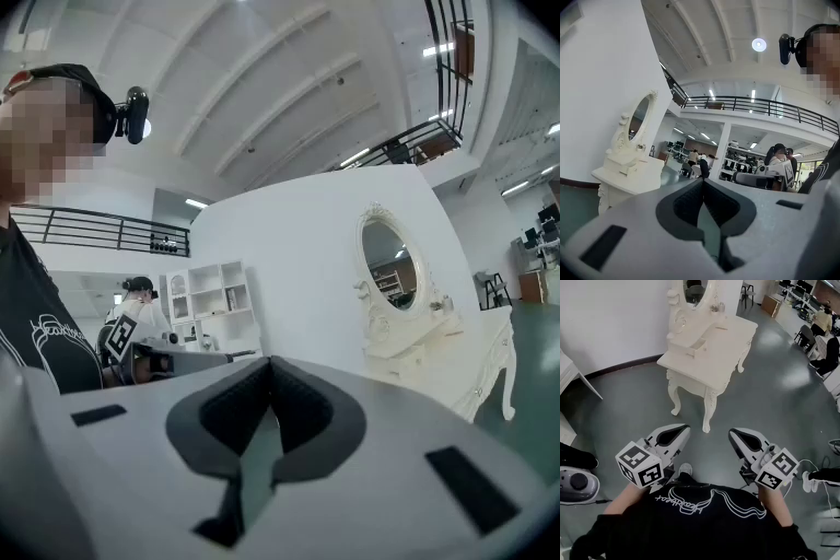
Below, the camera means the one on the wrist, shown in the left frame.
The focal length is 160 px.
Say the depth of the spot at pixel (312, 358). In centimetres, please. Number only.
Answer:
168
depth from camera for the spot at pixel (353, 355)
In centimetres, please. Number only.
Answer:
140
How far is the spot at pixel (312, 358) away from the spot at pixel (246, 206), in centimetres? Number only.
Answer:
234
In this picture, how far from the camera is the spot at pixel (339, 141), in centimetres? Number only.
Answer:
446
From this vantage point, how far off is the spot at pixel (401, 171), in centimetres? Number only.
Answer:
113
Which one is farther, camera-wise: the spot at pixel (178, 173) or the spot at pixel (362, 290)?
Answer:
spot at pixel (178, 173)
